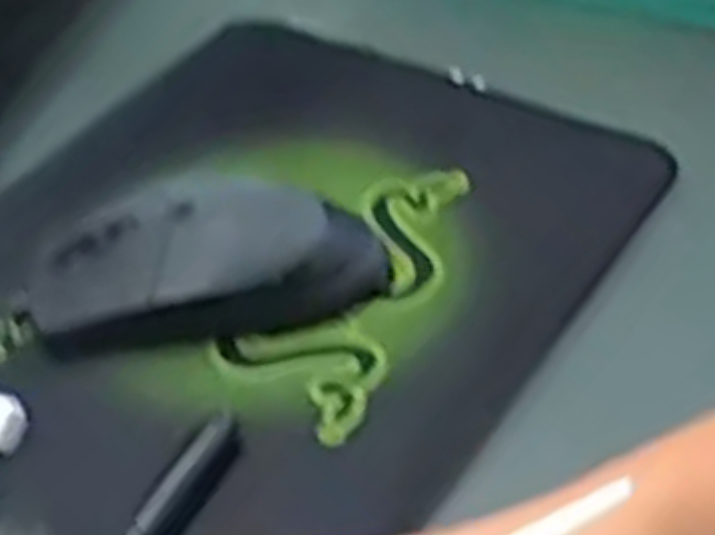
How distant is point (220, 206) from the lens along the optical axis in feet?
1.480

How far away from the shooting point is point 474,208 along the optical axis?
507mm

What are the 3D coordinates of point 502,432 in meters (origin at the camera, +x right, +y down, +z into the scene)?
(0.046, 0.052, 0.441)

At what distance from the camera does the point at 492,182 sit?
0.514 meters

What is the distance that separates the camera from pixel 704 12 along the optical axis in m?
0.592

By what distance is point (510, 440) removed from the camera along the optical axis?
44.0 cm

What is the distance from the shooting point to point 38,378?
1.481ft

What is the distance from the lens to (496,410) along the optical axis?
44.7cm

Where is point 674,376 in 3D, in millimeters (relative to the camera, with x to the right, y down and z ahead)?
(104, 36, 456)

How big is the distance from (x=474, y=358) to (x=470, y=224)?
6.1cm

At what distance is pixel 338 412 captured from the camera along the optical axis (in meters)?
0.431

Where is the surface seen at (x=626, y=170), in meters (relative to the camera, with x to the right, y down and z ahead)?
(0.101, -0.036, 0.519)

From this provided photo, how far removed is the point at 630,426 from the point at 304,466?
105mm

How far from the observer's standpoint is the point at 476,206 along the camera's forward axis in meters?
0.507
